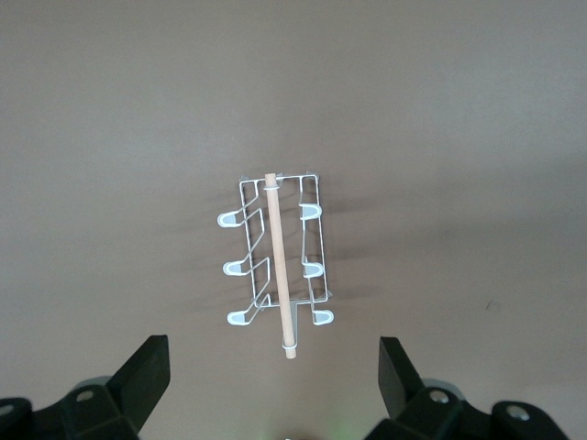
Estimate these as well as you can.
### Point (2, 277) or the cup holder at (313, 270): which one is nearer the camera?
cup holder at (313, 270)

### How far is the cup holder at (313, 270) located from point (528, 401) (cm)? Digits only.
55.5

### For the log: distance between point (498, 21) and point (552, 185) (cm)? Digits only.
28.9

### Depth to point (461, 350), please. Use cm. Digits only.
66.7

